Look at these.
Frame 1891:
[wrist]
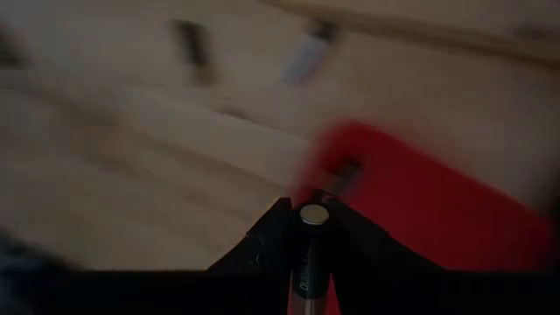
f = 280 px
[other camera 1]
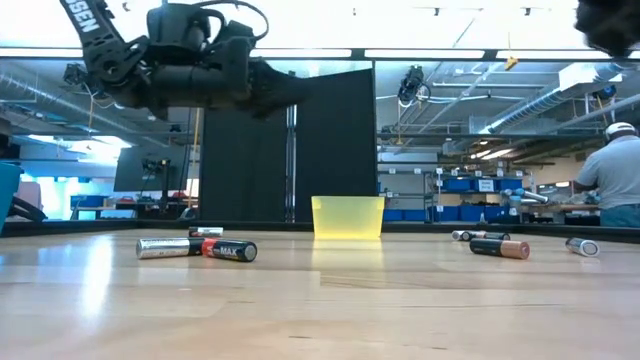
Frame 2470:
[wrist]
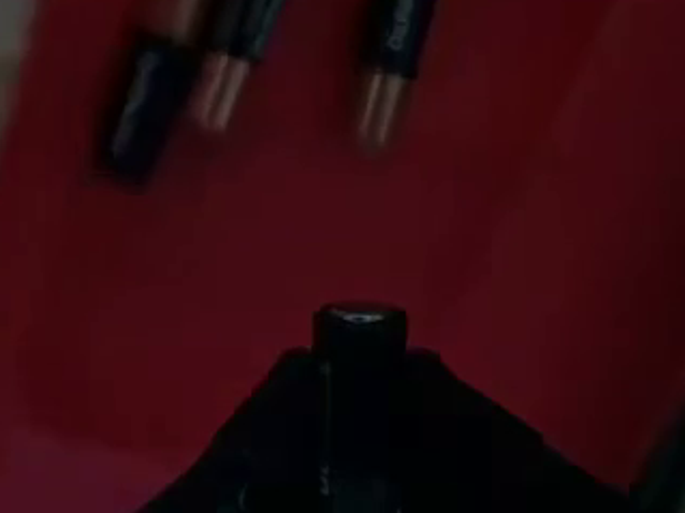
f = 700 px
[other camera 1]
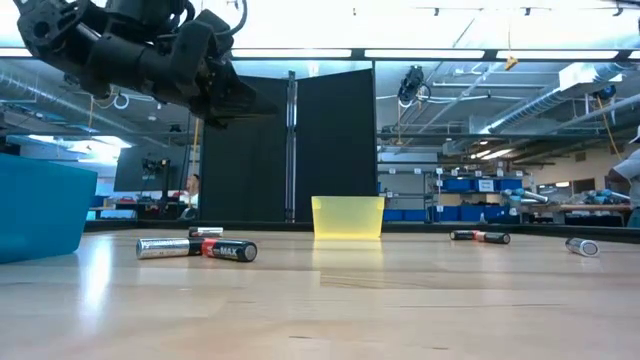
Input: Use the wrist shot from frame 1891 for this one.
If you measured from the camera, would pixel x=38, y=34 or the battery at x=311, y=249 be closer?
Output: The battery at x=311, y=249.
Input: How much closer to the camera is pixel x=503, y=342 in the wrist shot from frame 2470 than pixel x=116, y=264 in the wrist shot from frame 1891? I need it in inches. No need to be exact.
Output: 5 inches.
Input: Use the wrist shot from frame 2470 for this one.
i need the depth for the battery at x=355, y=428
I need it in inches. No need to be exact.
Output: About 4 inches.
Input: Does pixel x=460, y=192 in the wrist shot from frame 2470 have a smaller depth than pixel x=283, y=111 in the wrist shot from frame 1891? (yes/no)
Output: Yes.
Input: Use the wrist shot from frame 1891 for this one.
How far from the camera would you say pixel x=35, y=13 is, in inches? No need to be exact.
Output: About 10 inches.
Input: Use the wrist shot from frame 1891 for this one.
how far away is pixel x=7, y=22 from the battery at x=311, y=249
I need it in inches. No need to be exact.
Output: About 15 inches.
